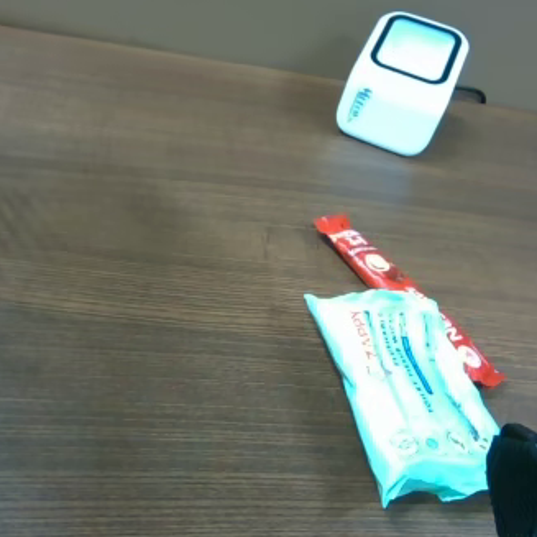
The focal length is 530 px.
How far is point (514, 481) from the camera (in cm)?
8.7
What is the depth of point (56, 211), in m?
0.358
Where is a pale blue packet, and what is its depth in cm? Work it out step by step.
Location: (427, 427)
Endpoints: (374, 289), (452, 498)
Apparent span = √((452 - 374)² + (498 - 289)²) = 223 px
Real span ≈ 11.6 cm
Distance = focal length × real span / apparent span = 530 × 11.6 / 223 = 27.6 cm
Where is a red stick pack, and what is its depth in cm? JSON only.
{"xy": [380, 273], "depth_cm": 35.0}
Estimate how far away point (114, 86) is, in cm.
50.1
